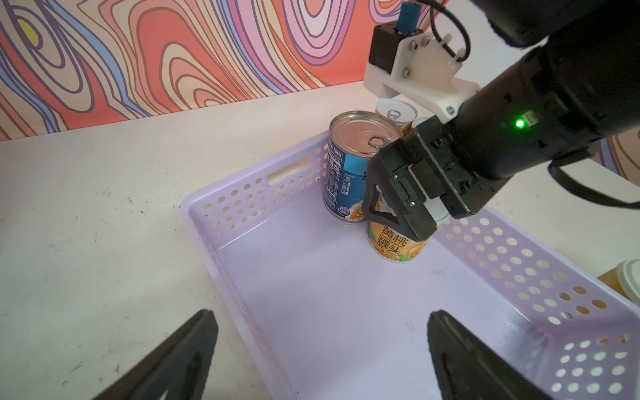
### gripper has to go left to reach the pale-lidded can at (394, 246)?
no

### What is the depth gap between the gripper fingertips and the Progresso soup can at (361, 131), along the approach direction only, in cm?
20.2 centimeters

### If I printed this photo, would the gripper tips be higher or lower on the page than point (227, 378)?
higher

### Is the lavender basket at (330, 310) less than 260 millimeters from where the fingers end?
yes

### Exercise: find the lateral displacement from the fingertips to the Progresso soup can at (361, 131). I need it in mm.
47 millimeters right

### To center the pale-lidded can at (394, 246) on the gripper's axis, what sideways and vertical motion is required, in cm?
8.4 centimeters right, 7.6 centimeters down

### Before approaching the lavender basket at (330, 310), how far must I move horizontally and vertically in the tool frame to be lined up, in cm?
1.0 centimeters right, 12.2 centimeters down

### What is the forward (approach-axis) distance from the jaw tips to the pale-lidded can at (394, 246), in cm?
14.2 centimeters

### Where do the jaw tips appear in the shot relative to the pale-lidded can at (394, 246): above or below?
below

